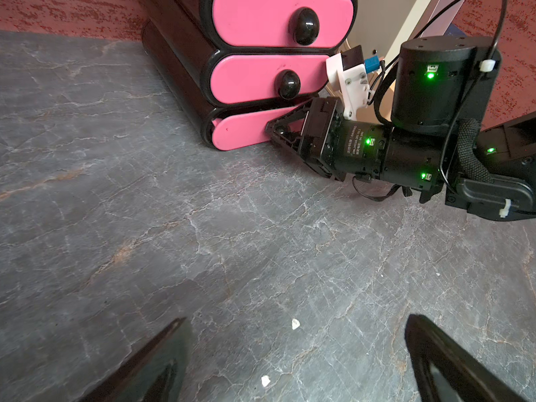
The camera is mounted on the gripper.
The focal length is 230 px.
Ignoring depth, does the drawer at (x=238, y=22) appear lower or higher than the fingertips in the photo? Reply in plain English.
In the photo, the drawer at (x=238, y=22) appears higher than the fingertips.

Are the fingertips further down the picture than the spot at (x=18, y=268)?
Yes.

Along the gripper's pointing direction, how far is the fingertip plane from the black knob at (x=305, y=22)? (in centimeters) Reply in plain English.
Measured along the approach axis, the fingertips are short of the black knob at (x=305, y=22) by 20.5 cm.

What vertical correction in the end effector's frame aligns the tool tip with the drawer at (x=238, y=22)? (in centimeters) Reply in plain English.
The up/down move of the end effector in its own frame that lines it up with the drawer at (x=238, y=22) is 12.8 cm up.

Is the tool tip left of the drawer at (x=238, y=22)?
No

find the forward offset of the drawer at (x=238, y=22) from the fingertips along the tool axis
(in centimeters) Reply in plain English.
In the gripper's forward direction, the gap from the tips to the drawer at (x=238, y=22) measures 18.1 cm.

